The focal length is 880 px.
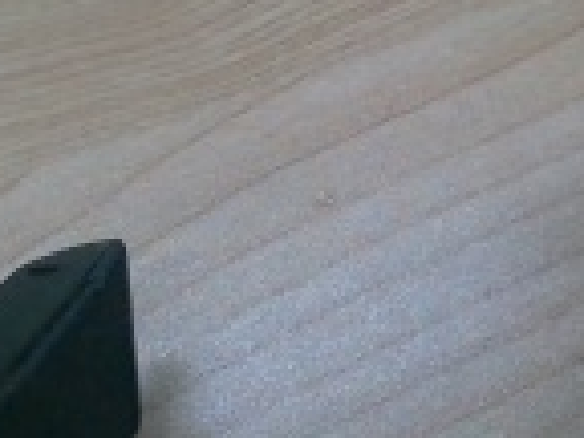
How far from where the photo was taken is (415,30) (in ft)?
0.440

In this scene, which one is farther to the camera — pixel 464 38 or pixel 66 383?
pixel 464 38

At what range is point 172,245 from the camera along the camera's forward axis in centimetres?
11.7

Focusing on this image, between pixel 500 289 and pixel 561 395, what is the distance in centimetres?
1.6

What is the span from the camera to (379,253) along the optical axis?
115 millimetres

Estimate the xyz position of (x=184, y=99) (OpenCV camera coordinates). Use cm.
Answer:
(-1.5, -1.7, 12.9)

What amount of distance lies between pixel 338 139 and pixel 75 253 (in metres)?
0.046

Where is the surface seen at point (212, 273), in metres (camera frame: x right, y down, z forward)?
(-0.010, 0.007, 0.115)

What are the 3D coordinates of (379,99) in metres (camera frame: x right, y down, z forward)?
(0.013, -0.017, 0.128)

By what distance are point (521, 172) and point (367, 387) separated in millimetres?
38

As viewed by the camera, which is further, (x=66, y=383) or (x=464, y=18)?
(x=464, y=18)

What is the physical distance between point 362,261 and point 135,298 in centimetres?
3.0

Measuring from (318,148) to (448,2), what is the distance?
0.112ft

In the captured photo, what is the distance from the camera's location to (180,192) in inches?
4.79

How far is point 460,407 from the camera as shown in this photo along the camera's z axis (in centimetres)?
10.4

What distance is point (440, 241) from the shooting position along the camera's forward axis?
0.116 meters

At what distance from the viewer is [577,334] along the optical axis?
108 millimetres

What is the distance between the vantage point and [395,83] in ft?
0.424

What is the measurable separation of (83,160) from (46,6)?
3.0 cm

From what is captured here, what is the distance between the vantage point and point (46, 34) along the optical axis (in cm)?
13.7

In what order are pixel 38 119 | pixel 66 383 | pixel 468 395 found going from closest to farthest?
pixel 66 383 < pixel 468 395 < pixel 38 119

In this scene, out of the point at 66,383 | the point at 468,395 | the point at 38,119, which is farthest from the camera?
the point at 38,119

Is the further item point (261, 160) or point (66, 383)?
point (261, 160)
